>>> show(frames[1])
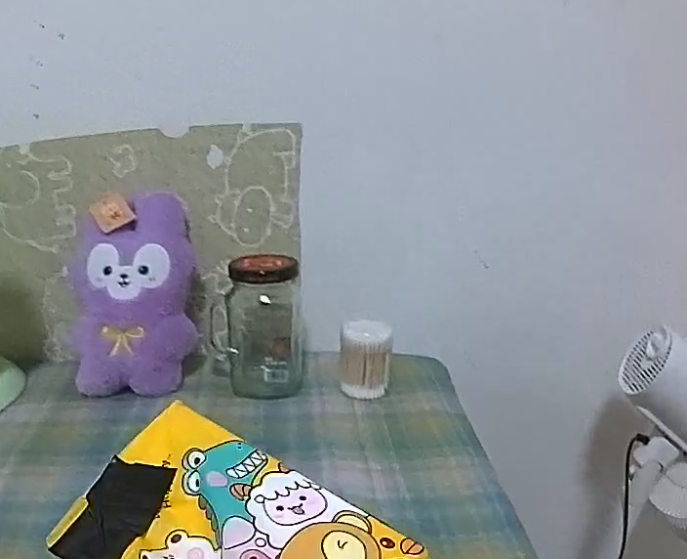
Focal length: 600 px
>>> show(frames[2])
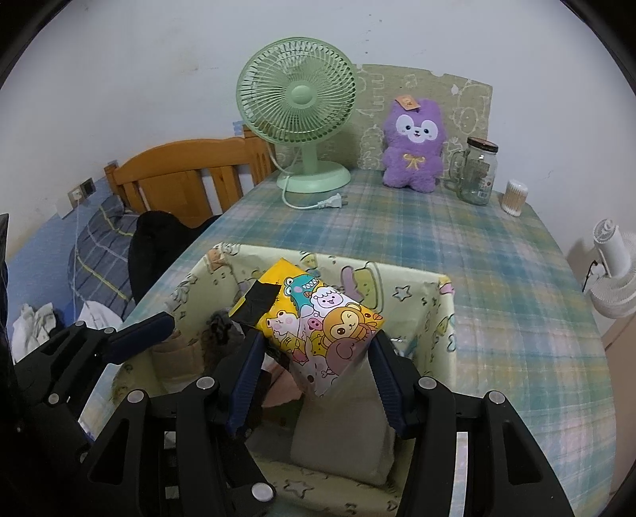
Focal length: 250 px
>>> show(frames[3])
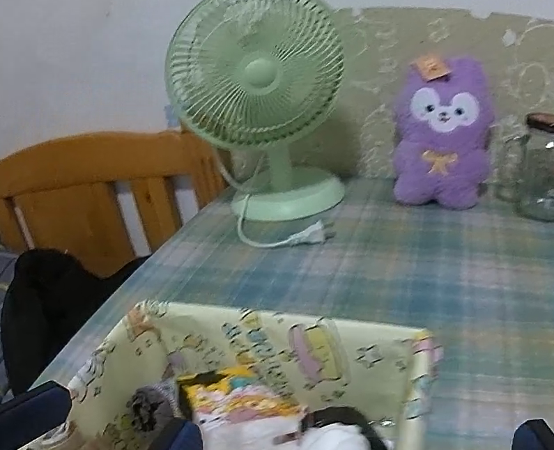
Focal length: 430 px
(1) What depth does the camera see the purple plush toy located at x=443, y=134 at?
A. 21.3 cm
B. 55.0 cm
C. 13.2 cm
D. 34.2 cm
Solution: B
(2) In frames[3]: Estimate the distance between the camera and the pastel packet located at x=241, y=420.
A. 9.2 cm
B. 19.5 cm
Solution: B
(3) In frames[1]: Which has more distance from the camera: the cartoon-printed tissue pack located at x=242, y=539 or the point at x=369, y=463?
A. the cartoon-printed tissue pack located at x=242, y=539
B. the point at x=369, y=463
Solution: B
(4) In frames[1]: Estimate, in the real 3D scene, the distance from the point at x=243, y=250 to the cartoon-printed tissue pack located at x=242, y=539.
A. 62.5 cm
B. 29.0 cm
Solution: A
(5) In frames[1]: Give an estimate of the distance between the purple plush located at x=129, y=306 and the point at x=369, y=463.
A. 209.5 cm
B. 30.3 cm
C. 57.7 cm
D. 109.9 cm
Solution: B
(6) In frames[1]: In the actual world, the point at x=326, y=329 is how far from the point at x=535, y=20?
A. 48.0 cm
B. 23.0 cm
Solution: A
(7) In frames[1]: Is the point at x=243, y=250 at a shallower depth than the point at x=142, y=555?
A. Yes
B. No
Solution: B
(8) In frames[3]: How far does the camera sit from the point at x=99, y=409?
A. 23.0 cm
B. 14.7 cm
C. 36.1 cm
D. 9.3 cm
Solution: A
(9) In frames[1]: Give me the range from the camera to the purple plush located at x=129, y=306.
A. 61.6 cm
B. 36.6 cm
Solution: A
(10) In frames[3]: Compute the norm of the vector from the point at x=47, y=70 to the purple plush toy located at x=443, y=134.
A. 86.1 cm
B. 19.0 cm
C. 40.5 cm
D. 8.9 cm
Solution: A
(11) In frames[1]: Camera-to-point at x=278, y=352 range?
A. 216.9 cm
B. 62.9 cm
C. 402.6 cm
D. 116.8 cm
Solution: B
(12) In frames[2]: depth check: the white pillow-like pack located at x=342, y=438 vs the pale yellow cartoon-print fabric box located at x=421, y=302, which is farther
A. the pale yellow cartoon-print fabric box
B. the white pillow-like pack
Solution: A
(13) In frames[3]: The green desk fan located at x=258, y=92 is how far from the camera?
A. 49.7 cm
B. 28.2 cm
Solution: A
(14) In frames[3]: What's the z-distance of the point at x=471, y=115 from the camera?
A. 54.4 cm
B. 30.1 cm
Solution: A
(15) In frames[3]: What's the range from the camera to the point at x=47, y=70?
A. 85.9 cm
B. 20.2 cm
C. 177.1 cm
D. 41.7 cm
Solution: A
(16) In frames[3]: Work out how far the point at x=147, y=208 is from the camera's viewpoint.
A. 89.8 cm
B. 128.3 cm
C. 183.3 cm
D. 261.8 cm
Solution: A
